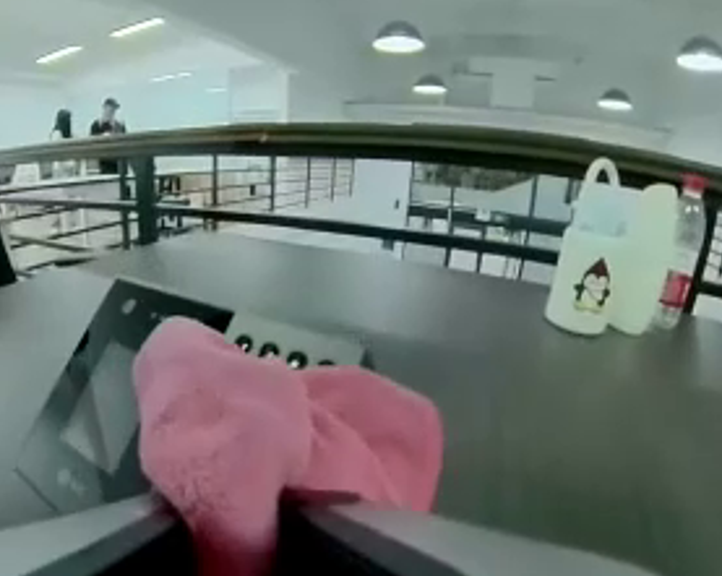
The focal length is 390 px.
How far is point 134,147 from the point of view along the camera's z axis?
98.0 centimetres

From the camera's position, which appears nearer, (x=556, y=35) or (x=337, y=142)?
(x=337, y=142)

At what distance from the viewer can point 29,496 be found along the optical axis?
0.158 metres

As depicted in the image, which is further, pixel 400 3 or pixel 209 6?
pixel 400 3

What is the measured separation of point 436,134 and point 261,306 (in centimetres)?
53.1

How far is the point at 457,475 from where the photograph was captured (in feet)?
0.830

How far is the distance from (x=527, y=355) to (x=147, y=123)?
248.25 inches

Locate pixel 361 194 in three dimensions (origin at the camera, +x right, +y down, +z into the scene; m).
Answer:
(0.034, -1.809, 7.659)

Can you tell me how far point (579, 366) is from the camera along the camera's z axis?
43.4cm

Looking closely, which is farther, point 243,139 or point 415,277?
point 243,139

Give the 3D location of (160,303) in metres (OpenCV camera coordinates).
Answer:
(-0.101, 0.008, 0.182)

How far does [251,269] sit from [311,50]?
5173 millimetres

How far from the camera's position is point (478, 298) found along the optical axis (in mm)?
627

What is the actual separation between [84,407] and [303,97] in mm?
6122

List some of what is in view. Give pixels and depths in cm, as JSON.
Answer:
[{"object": "bottle", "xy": [611, 256], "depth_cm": 48.5}, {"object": "black railing", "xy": [506, 157], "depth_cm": 77.3}, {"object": "cloth", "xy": [256, 444], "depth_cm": 9.1}]

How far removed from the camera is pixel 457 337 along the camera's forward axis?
1.559ft

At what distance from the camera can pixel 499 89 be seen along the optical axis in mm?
5758

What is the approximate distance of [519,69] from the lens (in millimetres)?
5562
